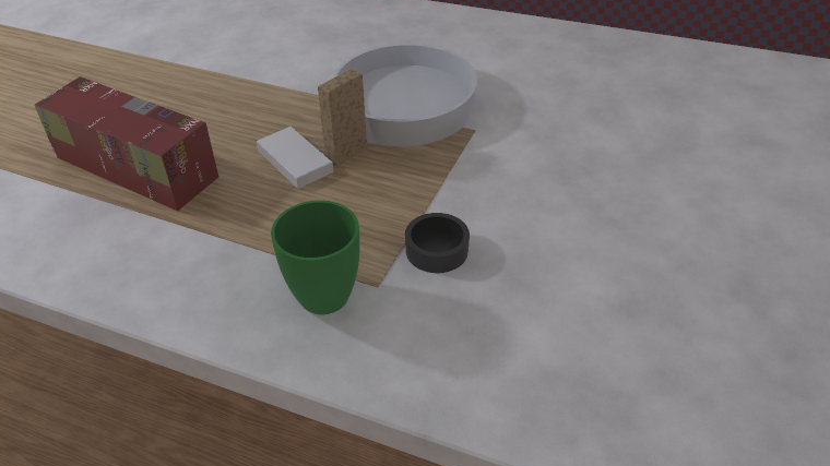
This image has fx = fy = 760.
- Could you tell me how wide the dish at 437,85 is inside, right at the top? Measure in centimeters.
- 13.6cm
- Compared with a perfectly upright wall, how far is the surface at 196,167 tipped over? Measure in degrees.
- 0 deg
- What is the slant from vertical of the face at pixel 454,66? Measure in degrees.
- 4 deg
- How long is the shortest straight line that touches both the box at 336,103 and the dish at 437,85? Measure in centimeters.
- 0.5cm
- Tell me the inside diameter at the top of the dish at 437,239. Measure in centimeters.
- 4.2cm
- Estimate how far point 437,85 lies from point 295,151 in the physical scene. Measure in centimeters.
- 17.6cm
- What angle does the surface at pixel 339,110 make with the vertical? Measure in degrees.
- 0 deg
